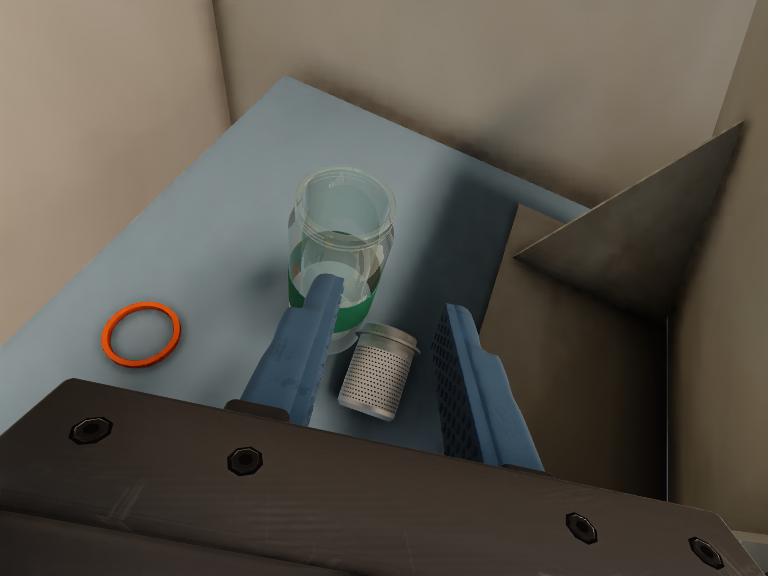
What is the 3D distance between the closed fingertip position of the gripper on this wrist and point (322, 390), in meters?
0.194

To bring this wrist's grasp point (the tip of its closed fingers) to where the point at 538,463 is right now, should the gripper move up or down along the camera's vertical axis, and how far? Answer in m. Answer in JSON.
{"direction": "down", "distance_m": 0.029}

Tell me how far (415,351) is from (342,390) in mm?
62

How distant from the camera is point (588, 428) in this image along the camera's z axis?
350mm

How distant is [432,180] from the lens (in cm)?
47.3

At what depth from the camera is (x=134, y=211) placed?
1.784 feet

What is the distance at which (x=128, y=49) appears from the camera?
1.408ft

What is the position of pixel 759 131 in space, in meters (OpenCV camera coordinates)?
(0.223, -0.093, 0.237)

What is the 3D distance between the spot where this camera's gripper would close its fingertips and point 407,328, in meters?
0.218

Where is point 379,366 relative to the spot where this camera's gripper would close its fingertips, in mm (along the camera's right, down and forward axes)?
(-5, 48, 136)

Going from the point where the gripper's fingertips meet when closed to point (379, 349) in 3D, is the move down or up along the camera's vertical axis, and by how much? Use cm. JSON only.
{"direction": "down", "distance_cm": 3.6}

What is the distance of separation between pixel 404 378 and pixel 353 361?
0.041 metres

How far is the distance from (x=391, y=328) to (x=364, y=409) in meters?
0.061

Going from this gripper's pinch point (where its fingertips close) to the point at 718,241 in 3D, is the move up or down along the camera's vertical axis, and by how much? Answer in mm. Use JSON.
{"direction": "up", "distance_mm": 43}

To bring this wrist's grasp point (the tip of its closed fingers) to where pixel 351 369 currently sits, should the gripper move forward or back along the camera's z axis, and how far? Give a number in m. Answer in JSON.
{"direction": "forward", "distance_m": 0.145}

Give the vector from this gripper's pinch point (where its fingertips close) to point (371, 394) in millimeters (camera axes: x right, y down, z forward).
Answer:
(-11, 66, 130)

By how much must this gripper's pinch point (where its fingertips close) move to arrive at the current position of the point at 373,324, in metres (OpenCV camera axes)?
(-0.010, 0.019, 0.152)

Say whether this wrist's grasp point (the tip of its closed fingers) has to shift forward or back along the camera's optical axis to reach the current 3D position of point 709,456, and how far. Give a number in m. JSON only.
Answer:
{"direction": "forward", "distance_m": 0.095}

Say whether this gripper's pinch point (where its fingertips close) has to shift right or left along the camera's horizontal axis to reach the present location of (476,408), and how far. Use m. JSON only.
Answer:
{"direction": "right", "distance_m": 0.021}

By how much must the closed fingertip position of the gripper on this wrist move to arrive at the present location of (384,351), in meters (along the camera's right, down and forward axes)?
(-0.001, 0.037, 0.140)
